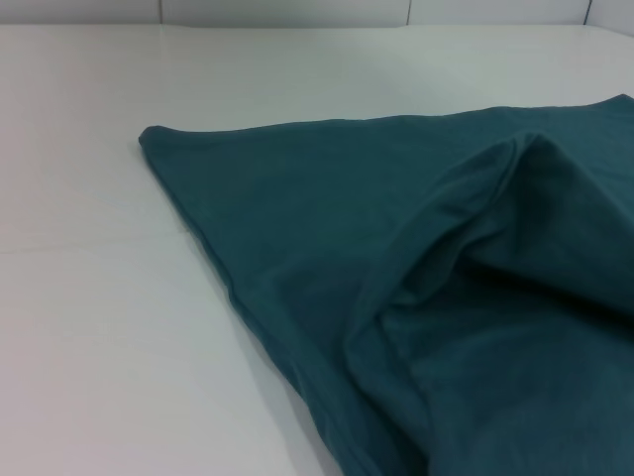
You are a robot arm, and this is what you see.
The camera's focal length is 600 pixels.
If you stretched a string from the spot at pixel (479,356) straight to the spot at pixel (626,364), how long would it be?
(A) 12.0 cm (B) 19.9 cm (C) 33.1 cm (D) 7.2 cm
D
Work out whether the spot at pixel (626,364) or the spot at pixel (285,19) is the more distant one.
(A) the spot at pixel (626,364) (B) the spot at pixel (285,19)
B
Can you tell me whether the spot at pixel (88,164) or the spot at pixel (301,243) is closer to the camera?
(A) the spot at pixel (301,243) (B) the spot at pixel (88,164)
A
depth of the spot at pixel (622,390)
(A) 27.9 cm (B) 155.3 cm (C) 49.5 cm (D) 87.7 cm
A
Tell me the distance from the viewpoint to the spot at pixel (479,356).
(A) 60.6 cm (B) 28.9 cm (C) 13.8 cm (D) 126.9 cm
B
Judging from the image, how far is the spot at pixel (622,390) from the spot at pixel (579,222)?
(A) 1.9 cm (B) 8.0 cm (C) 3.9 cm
B
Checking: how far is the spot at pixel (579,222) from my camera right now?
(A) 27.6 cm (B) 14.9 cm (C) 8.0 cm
A
